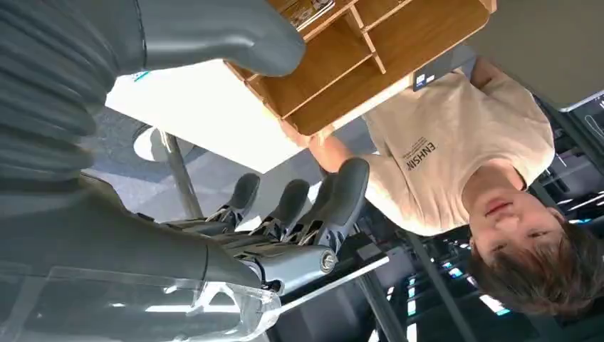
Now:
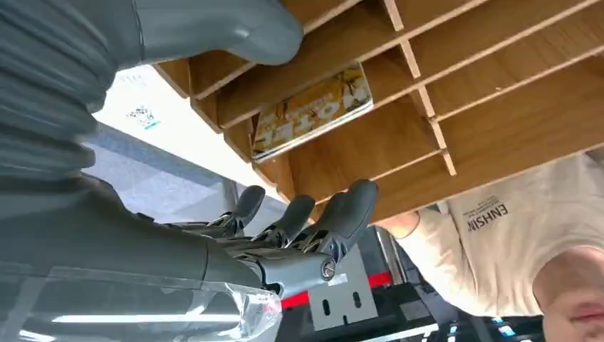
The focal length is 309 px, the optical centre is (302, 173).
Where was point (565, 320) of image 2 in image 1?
[482, 216]
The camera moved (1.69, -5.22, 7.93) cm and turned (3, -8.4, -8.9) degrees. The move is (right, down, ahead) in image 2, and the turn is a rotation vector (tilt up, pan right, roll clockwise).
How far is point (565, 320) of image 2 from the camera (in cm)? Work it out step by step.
Same point in image 1: (482, 216)
Lens distortion: small
With the camera's turn undone = (482, 216) rotated by (-3, 8.4, 8.9) degrees = (540, 272)
Disparity in y = 272 - 320 = -48 px
Pixels from centre = 272 - 173 = 99 px
Depth = (focal length · move down - pixels from centre · move ahead) / disparity = (309 · (-5.22) - 99 · 7.93) / (-48) = (-1612.98 - 785.07) / (-48) = -2398.05 / (-48) = 50.0 cm
